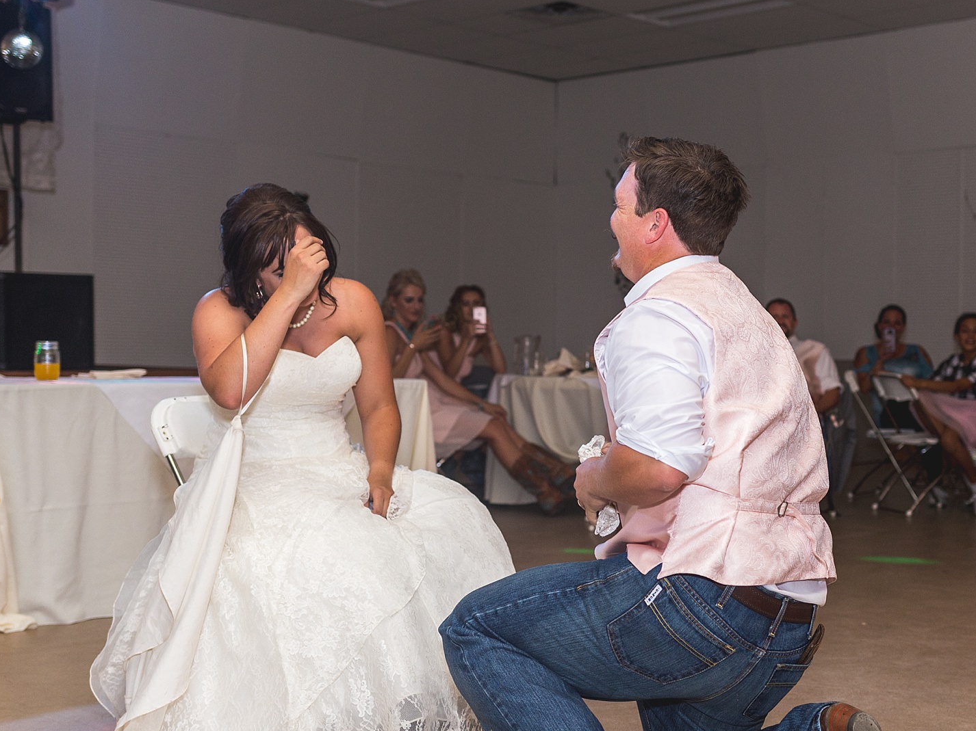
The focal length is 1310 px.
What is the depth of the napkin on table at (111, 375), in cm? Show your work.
Edge pixels: (74, 376), (146, 372)
Real size ≈ 27.7 cm
Size in pixels = √((146 - 74)² + (376 - 372)²) = 72 px
Distance = focal length · real size / size in pixels = 1310 · 27.7 / 72 = 504.0 cm
